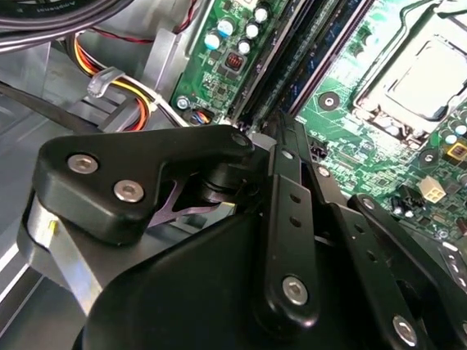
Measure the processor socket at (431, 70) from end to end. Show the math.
True size ≈ 6.6 cm
Opposite edges: (389, 133), (462, 24)
Size in pixels = √((462 − 389)² + (133 − 24)²) = 131 px
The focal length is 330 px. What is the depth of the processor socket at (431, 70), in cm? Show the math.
Depth = focal length × true size ÷ size in pixels = 330 × 6.6 ÷ 131 = 16.6 cm
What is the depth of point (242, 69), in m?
0.175
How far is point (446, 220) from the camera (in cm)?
23.1
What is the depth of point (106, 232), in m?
0.069
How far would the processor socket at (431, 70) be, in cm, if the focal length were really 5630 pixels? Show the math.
Depth = focal length × true size ÷ size in pixels = 5630 × 6.6 ÷ 131 = 283.6 cm
